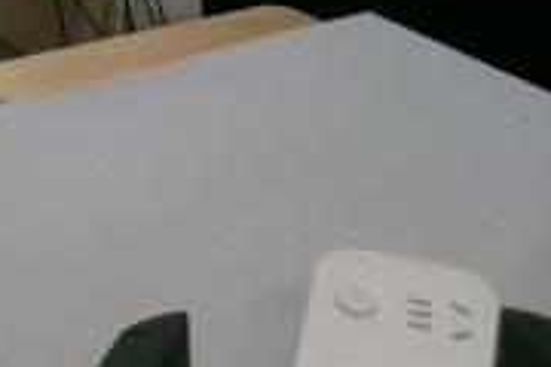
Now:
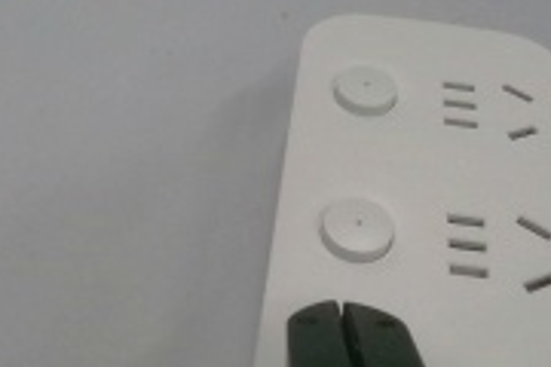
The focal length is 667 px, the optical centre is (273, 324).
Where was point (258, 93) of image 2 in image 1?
[283, 294]
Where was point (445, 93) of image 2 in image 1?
[411, 305]
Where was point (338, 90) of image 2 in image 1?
[338, 299]
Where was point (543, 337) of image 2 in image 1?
out of view
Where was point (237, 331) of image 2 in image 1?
out of view
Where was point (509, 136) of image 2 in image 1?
[452, 337]
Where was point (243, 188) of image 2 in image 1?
[268, 359]
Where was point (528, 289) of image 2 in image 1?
out of view
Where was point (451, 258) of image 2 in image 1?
out of view
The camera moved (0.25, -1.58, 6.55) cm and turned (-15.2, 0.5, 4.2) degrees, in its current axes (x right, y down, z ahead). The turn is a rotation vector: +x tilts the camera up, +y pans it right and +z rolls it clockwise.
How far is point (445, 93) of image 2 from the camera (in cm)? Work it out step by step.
Match in image 1: (411, 305)
Lens distortion: small
Corrected for the turn = (411, 305) rotated by (15.2, -0.5, -4.2) degrees = (403, 112)
Disparity in x = 403 − 445 = -42 px
Pixels from centre = 403 − 273 = 130 px
Depth = (focal length × move right − pixels from centre × move ahead) ÷ disparity = (667 × 0.25 − 130 × 6.55) ÷ (-42) = (166.75 − 851.5) ÷ (-42) = -684.75 ÷ (-42) = 16.3 cm
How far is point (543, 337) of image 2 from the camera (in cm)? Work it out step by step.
Match in image 1: out of view, so can't triangulate
Estimated depth ≈ 12.2 cm
